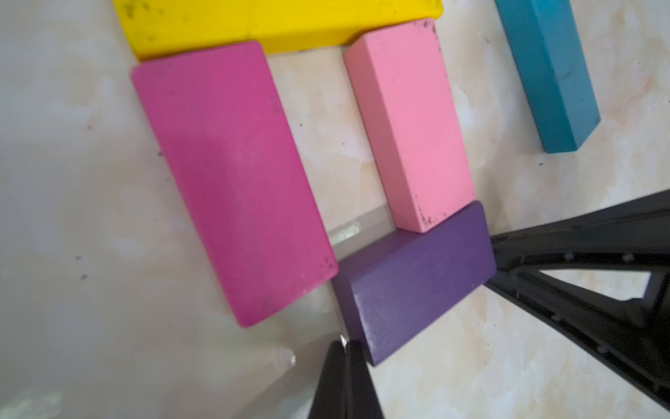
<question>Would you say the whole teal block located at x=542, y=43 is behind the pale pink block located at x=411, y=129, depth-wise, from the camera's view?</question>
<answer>yes</answer>
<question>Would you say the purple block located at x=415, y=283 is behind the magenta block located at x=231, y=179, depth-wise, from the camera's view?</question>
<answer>yes</answer>
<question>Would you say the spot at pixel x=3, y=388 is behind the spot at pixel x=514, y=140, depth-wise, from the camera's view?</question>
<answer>no</answer>
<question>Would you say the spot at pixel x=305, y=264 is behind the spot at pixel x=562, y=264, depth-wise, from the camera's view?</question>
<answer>no</answer>
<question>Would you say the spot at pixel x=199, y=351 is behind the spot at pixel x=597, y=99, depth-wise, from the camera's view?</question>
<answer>no</answer>
